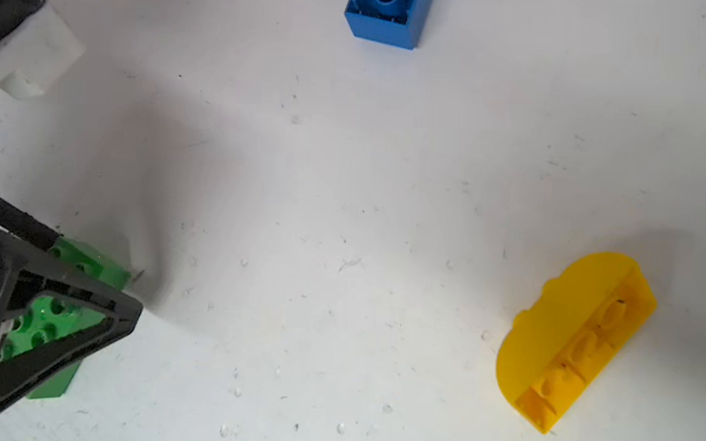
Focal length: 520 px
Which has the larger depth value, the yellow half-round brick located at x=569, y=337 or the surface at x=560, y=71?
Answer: surface at x=560, y=71
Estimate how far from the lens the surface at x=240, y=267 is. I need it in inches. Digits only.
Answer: 10.0
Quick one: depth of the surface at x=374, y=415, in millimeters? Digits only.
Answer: 223
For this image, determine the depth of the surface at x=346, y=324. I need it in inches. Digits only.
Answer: 9.2
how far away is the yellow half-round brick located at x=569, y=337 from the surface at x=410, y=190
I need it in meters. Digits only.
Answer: 0.093
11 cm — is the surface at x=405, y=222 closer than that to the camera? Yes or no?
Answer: no
